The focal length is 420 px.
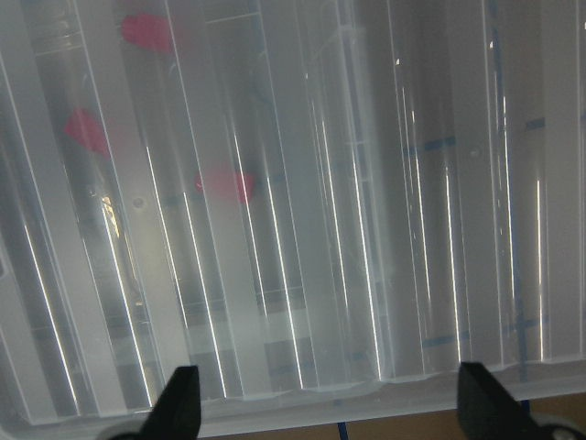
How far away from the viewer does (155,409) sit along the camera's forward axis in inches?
4.60

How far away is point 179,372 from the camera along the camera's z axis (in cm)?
13.9

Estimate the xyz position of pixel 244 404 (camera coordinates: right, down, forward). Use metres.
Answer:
(-0.045, 0.154, 0.348)

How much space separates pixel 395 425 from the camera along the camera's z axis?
1.772ft

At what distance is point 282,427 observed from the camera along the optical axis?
0.34 meters

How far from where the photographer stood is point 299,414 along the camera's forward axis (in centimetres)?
33.9

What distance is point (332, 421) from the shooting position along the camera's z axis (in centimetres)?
33.5

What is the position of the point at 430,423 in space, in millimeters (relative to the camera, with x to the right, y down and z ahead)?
(169, 263, 541)

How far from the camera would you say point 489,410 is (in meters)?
0.12

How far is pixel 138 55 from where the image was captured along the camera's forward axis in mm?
310

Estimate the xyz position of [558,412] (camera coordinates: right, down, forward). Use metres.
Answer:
(0.338, 0.253, 0.547)

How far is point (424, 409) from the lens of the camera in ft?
1.10
